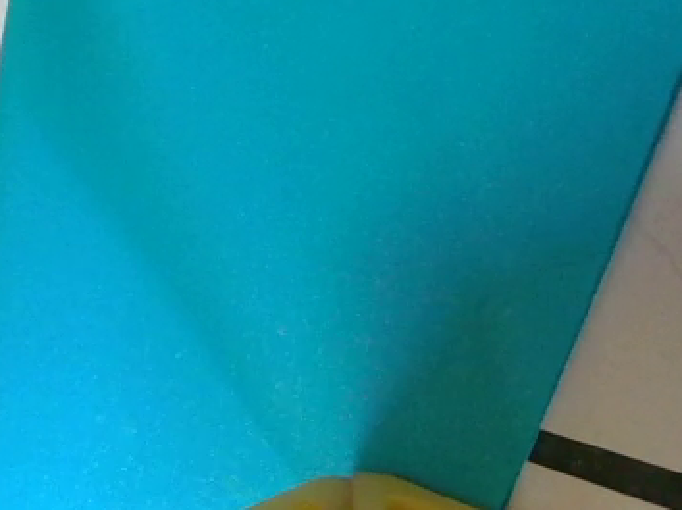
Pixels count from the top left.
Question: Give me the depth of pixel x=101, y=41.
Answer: Somewhere near 0.109 meters.

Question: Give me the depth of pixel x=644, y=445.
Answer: Somewhere near 0.070 meters.

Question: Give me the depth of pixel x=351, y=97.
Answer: Somewhere near 0.083 meters.

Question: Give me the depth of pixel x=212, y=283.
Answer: Somewhere near 0.104 meters.

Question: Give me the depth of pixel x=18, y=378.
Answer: Somewhere near 0.145 meters.

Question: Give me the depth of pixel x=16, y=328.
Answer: Somewhere near 0.142 meters.

